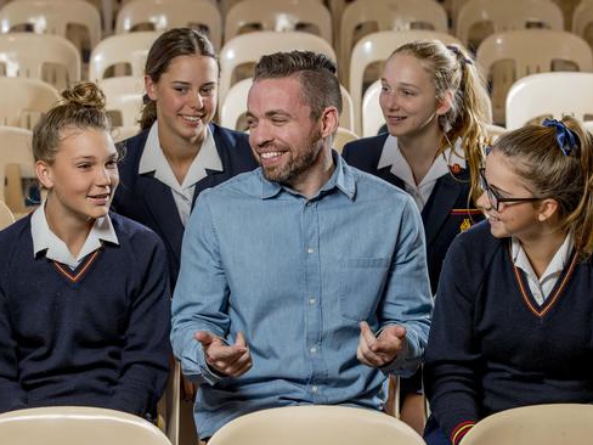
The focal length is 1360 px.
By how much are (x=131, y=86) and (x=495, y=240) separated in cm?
246

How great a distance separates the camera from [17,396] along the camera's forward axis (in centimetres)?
280

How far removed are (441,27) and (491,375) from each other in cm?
369

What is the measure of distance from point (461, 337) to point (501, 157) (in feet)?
1.20

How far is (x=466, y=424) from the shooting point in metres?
2.60

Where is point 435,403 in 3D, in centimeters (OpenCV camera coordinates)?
(28, 36, 269)

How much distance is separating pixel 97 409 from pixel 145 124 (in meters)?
1.60

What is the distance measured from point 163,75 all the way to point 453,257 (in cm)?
116

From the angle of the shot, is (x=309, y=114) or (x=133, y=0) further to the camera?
(x=133, y=0)

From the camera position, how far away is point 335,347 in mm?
2770

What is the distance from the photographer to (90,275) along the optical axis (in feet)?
9.58

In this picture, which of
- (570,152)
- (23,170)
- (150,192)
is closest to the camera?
(570,152)

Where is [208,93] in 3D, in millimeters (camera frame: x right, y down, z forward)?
(-230, -338, 3539)

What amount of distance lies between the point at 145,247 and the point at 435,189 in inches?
32.8

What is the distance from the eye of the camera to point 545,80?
482 cm

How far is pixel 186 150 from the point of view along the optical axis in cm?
350

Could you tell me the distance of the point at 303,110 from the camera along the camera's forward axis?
2803mm

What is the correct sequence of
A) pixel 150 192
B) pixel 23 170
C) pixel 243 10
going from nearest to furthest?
pixel 150 192 → pixel 23 170 → pixel 243 10

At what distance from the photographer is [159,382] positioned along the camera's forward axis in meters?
2.87

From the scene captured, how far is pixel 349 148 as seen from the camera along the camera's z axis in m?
3.62

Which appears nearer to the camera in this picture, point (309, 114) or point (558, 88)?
point (309, 114)

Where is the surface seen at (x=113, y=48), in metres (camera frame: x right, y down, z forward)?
(-0.75, -0.72, 5.58)

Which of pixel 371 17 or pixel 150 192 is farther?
pixel 371 17
